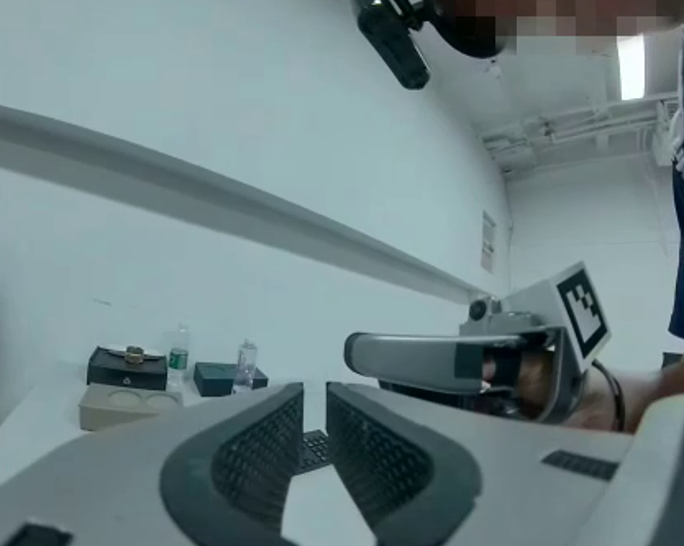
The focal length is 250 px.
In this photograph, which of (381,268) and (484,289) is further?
(484,289)

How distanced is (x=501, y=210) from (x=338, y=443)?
326.6 centimetres

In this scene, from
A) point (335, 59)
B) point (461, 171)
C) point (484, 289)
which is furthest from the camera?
point (484, 289)

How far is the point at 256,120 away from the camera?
77.3 cm

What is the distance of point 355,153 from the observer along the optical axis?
3.563 ft

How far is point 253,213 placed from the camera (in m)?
0.938

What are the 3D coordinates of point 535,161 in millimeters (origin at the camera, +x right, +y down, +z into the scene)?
(2364, -1309, 2458)

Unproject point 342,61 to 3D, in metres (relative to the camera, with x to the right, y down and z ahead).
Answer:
(0.023, -1.066, 1.014)

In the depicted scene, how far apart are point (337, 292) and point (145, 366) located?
878mm

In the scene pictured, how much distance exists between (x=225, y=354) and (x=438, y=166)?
1.720m

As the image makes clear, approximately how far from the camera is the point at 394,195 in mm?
1279

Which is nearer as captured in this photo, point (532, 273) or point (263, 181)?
point (263, 181)

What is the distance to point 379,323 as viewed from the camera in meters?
1.457

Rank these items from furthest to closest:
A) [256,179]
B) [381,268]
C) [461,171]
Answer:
[461,171]
[381,268]
[256,179]

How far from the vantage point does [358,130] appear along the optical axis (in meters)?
1.099

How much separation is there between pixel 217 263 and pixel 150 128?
1.697ft

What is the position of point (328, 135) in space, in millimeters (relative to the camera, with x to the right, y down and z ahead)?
(-49, -599, 985)

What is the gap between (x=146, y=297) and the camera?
70.0cm

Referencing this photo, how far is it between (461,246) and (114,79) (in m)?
2.179

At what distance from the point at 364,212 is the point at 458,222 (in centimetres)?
103.7

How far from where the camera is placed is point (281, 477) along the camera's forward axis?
0.087 m

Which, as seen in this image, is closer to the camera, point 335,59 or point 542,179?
point 335,59

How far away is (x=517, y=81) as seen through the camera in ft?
5.001
